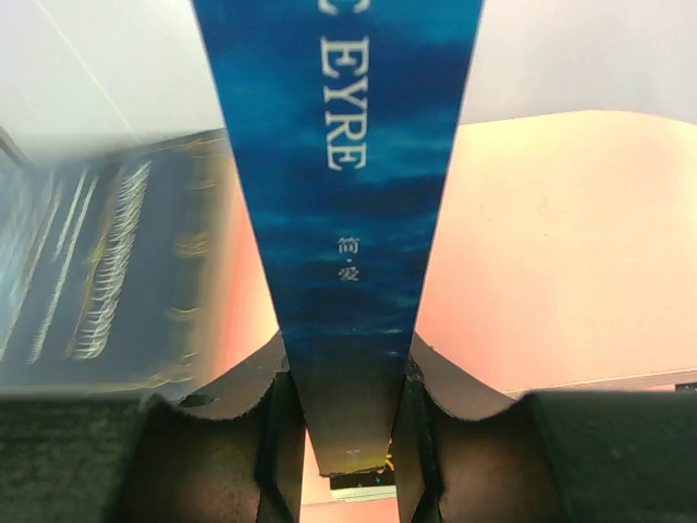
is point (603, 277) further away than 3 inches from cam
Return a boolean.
True
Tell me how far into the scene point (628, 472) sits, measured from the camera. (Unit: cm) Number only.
3.0
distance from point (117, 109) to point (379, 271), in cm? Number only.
53.0
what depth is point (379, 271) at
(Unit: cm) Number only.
6.8
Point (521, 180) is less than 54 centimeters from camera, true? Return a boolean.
True
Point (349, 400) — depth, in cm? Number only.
10.5
